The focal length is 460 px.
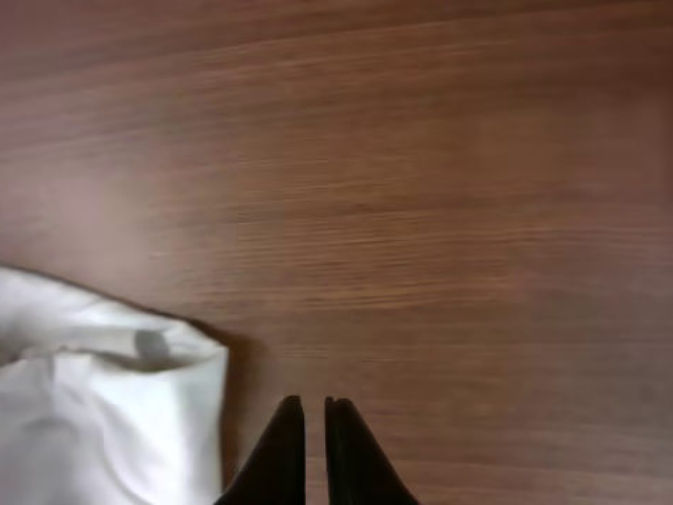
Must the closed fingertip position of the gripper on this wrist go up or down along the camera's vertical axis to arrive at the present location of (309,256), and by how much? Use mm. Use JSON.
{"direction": "up", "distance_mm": 33}

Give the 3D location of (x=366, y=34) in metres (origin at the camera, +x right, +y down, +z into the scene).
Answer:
(0.016, -0.119, 0.248)

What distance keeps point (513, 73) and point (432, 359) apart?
15.7 centimetres

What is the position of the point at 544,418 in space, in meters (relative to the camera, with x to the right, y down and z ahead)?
(0.109, 0.087, 0.240)

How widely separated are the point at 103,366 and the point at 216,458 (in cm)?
8.7

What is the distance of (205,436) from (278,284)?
0.324 feet

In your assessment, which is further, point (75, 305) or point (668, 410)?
point (75, 305)

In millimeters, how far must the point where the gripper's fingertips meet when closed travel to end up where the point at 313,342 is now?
159

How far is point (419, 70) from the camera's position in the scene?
0.245 metres

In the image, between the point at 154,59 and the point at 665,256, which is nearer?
the point at 665,256

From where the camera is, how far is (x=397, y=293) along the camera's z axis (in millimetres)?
247

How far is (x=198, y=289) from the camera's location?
260 millimetres

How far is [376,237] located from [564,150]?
10.7 cm

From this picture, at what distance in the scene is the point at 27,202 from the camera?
272 mm

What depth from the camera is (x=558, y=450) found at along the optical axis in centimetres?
23.9

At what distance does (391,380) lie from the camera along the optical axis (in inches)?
9.77

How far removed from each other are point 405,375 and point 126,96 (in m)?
0.227

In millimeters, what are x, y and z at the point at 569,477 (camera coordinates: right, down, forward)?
(122, 117, 239)

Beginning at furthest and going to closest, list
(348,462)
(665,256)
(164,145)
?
(164,145), (665,256), (348,462)

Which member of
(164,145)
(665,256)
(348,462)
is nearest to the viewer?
(348,462)

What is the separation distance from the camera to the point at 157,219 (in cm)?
26.2

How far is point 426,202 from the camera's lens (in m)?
0.245

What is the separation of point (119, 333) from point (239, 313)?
75 mm

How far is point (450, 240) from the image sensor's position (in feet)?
0.800

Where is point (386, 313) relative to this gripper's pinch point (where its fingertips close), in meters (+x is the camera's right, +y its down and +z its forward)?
(0.030, -0.001, 0.153)

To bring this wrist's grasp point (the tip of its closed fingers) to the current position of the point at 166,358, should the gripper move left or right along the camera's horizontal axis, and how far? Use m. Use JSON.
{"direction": "left", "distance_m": 0.097}

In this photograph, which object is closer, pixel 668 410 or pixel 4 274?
pixel 668 410
